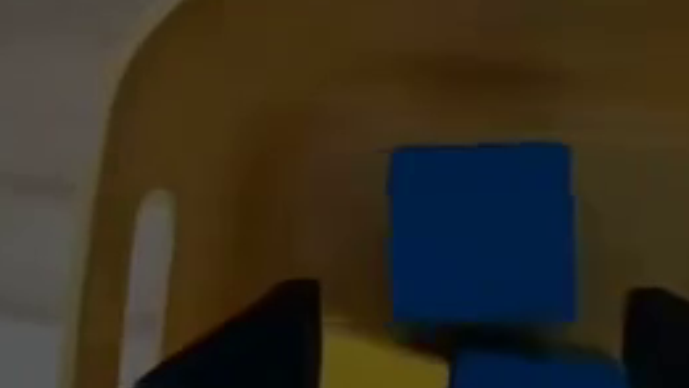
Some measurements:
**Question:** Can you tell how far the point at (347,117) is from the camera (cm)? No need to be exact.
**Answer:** 17 cm

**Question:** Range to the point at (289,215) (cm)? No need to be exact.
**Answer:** 18 cm

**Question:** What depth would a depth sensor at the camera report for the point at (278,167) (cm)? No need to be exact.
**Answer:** 17 cm

